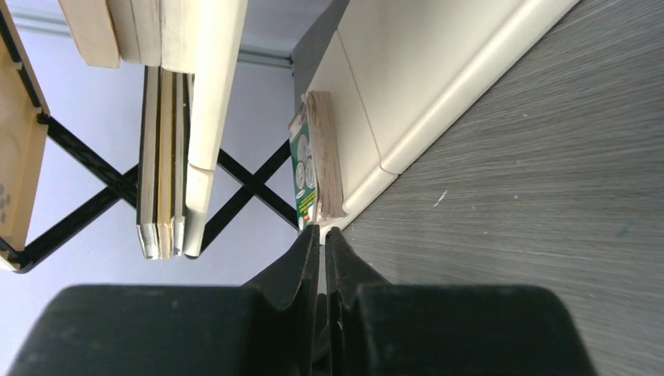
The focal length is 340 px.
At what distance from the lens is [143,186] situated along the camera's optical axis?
0.36 m

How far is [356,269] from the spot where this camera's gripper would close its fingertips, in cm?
5.7

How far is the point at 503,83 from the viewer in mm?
274

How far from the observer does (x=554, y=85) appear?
0.777 feet

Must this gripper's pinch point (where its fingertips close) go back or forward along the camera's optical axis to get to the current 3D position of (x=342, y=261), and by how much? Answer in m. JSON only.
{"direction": "back", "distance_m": 0.048}

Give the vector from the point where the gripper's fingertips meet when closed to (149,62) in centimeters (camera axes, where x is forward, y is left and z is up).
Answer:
(7.7, 11.7, 10.6)

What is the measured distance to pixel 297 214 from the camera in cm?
57.9

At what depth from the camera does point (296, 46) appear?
2.398ft

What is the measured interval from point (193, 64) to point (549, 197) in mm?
265

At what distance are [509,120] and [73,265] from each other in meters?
0.74

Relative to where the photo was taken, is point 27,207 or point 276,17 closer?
point 27,207

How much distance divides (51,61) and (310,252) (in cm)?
76.8

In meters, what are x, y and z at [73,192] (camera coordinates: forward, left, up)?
(0.627, 0.475, 0.000)

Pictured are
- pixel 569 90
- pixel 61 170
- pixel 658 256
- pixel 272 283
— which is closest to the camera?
pixel 272 283

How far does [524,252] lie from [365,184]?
7.88 inches

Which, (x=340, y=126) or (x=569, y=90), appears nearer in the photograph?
(x=569, y=90)

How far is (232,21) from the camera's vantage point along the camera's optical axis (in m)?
0.19

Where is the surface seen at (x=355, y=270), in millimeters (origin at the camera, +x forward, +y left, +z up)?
(93, -7, -22)

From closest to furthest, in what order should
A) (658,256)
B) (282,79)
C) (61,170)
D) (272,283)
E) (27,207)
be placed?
(272,283) → (658,256) → (27,207) → (61,170) → (282,79)

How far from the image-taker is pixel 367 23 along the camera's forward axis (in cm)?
41.1

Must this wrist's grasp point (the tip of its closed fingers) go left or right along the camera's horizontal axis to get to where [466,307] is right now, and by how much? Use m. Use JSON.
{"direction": "right", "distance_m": 0.016}

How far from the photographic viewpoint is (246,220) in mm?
759

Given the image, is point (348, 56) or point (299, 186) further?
point (299, 186)

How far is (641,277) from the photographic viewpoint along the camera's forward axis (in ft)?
0.64

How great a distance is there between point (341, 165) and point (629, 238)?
0.33m

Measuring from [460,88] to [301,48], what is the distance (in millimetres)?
503

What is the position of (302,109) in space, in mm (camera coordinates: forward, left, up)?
(536, 40, 131)
